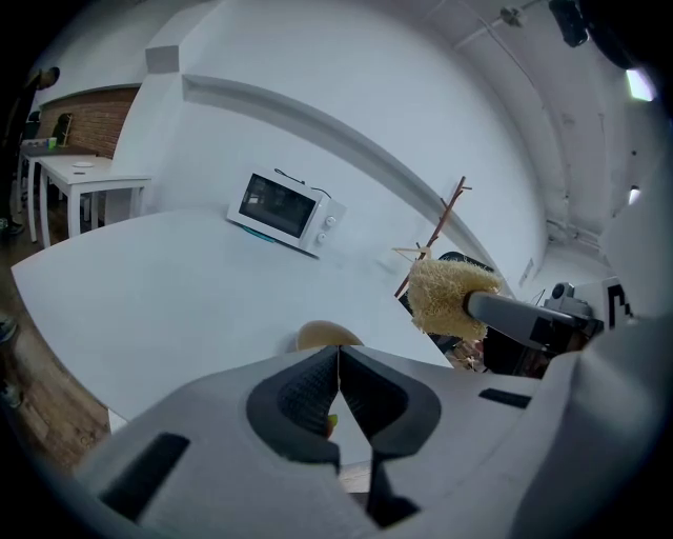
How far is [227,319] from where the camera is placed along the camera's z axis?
0.688ft

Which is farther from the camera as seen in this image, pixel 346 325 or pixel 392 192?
pixel 392 192

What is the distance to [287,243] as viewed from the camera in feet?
2.043

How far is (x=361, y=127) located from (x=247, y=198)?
2.600 ft

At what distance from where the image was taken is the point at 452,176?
95.7 centimetres

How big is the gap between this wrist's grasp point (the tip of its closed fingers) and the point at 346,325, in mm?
253

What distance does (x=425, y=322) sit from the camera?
0.138 metres

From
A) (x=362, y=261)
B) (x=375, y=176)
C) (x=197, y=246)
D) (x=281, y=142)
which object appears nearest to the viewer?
(x=197, y=246)

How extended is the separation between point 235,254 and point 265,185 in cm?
30.7

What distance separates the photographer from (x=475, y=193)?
1038 mm

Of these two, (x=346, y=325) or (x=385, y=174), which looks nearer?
(x=346, y=325)

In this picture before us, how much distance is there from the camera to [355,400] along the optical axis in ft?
0.282

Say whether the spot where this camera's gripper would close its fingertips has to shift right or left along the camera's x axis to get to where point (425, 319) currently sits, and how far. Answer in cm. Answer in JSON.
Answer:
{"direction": "right", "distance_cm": 7.7}

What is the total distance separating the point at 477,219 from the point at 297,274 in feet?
5.361

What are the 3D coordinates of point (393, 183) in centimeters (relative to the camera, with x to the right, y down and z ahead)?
(42.3, -62.7, 105.3)

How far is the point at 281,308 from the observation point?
0.978ft

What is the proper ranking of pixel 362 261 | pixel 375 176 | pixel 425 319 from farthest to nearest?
pixel 362 261, pixel 375 176, pixel 425 319

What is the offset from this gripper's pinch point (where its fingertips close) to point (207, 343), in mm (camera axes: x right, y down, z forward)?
(-172, 43, 49)

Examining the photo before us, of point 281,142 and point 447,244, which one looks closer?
point 281,142

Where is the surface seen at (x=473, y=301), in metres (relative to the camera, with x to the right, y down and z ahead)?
(0.117, 0.028, 0.110)

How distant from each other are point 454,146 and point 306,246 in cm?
135.3

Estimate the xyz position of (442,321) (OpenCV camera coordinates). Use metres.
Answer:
(0.100, 0.050, 0.130)

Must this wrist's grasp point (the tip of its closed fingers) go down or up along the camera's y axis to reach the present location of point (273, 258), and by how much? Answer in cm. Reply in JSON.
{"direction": "up", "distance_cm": 8.6}

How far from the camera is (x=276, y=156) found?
0.865 m

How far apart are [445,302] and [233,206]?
2.279 feet

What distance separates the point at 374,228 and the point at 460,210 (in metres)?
0.758

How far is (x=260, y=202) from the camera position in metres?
0.547
